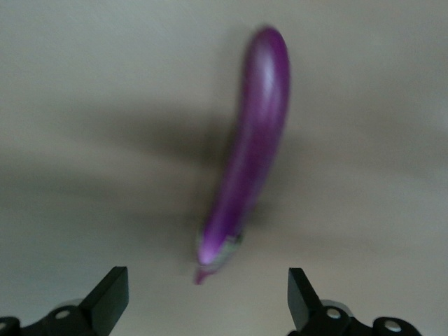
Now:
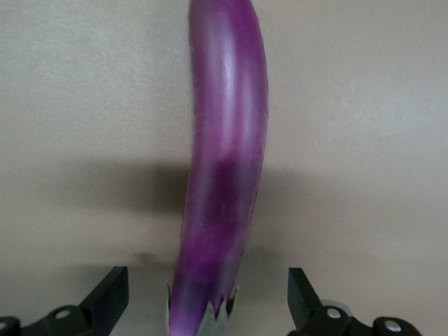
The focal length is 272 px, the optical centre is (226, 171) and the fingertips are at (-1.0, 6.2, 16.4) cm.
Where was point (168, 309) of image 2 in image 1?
[202, 235]
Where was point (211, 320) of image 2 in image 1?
[229, 244]
